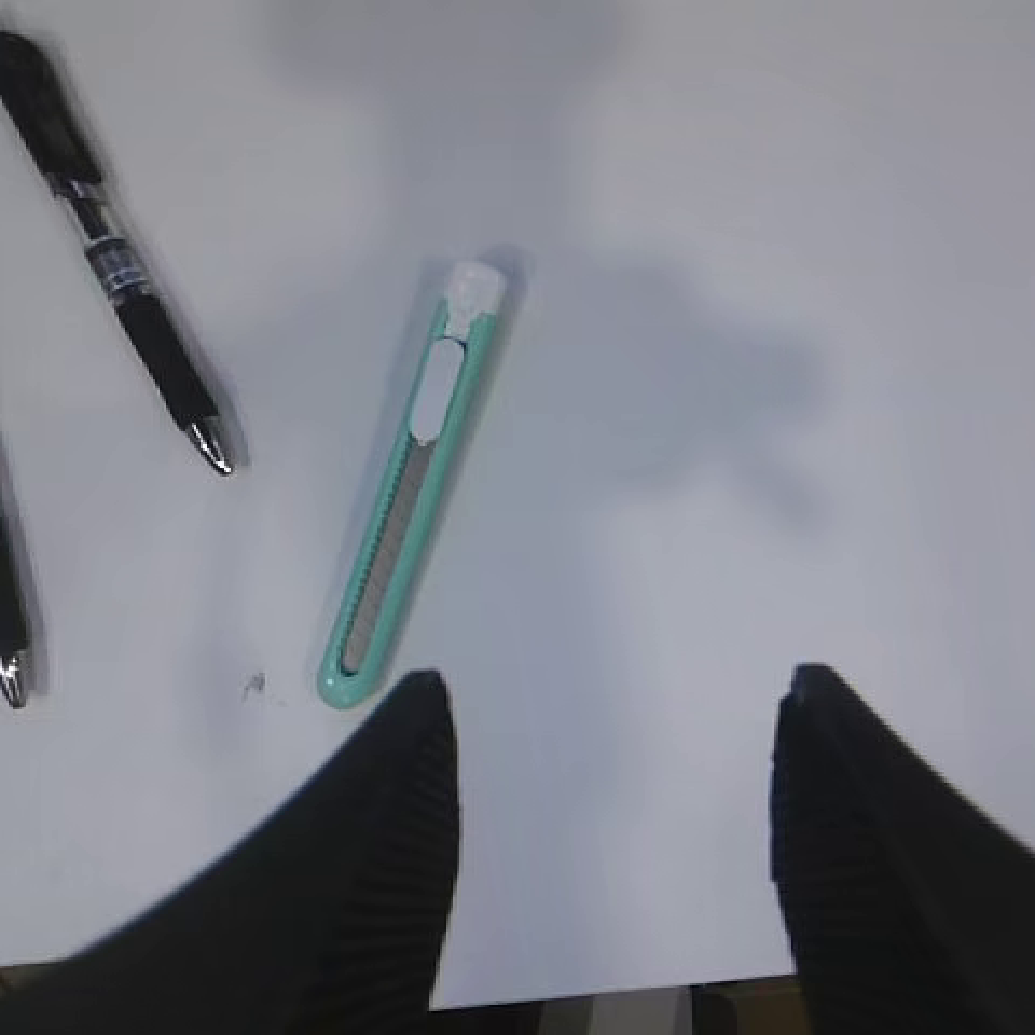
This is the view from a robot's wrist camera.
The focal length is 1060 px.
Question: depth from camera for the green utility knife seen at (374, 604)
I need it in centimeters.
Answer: 29.1 cm

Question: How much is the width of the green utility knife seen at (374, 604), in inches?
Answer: 0.6 in

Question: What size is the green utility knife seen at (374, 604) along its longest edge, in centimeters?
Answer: 12.8 cm

